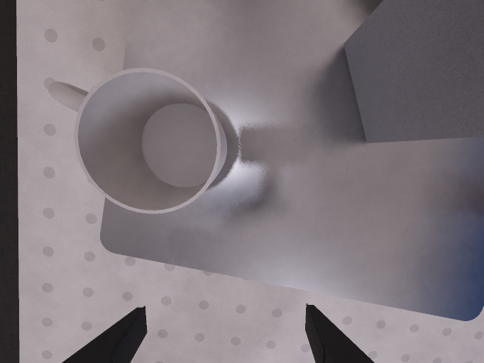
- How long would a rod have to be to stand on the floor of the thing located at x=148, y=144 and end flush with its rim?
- ~65 millimeters.
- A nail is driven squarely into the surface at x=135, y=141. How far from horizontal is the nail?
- ~3°.
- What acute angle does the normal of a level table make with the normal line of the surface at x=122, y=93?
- ~89°.
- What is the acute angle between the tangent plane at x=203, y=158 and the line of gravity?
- ~90°.
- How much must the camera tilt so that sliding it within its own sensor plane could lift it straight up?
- ~82°.
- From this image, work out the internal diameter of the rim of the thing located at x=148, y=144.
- ~72 millimeters.
